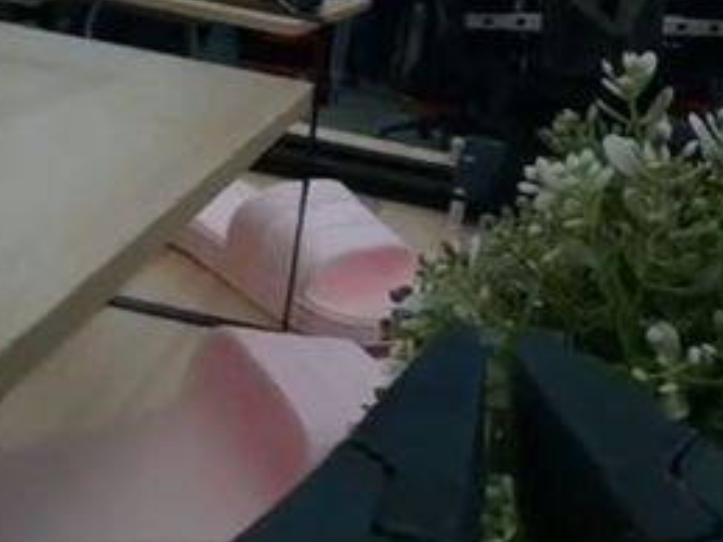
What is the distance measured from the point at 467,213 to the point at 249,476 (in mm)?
472

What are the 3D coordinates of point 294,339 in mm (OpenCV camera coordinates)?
(-29, 30, 402)

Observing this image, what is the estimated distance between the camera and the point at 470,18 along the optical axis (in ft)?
1.874

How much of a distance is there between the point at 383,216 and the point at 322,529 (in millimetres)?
677

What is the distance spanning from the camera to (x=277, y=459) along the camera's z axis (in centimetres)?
33.8

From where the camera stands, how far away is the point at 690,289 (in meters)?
0.169

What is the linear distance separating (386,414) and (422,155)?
79.9cm

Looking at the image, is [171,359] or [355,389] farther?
[171,359]

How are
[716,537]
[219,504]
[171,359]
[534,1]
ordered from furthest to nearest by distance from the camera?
[534,1] > [171,359] > [219,504] > [716,537]

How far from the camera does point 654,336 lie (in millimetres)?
164

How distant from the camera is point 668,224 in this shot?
0.170 meters

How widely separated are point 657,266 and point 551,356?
0.278 feet

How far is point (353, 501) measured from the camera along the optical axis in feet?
0.216

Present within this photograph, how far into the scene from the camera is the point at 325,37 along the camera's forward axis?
8.183ft

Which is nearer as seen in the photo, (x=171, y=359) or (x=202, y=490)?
(x=202, y=490)

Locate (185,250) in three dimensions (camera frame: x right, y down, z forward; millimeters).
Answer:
(-111, -14, 581)

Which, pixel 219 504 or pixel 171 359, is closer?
pixel 219 504

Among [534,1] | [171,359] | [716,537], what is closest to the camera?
[716,537]

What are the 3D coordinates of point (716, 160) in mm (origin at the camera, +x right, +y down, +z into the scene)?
(70, -22, 173)

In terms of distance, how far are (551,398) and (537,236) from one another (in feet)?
0.358

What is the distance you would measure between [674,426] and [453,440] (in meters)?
0.019

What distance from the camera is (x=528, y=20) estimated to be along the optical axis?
566 mm

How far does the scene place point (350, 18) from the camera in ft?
8.454
